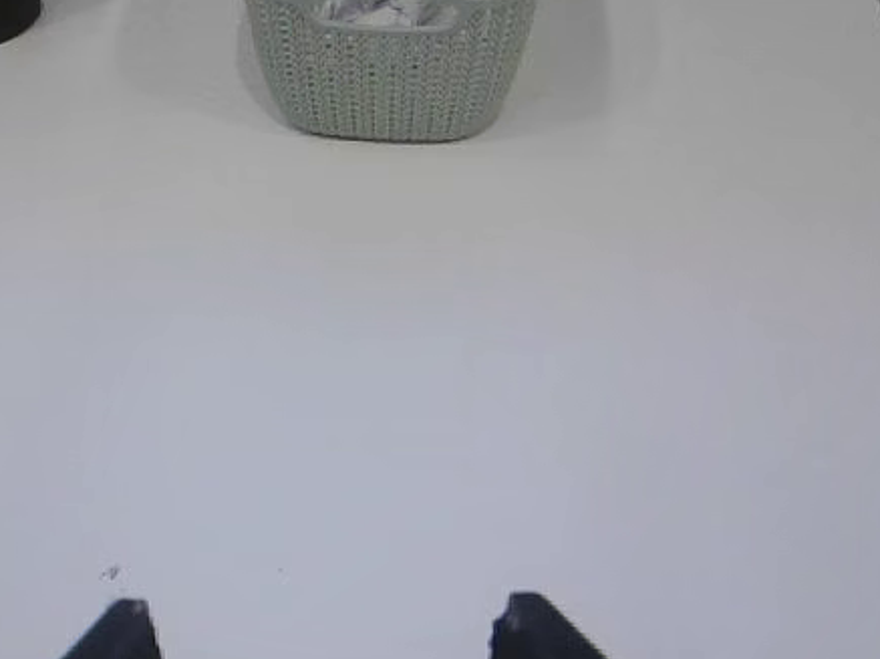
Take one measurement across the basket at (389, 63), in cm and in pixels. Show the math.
True size ≈ 13.4 cm
Edges: (258, 57), (522, 57)
Apparent size = 522 - 258 = 264 px
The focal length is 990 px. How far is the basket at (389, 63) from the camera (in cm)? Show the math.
Depth = focal length · true size / apparent size = 990 · 13.4 / 264 = 50.2 cm
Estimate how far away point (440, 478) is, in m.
0.41
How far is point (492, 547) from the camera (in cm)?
38.9
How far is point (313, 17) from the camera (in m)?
0.47
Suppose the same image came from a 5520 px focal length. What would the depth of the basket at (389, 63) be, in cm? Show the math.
Depth = focal length · true size / apparent size = 5520 · 13.4 / 264 = 280.2 cm
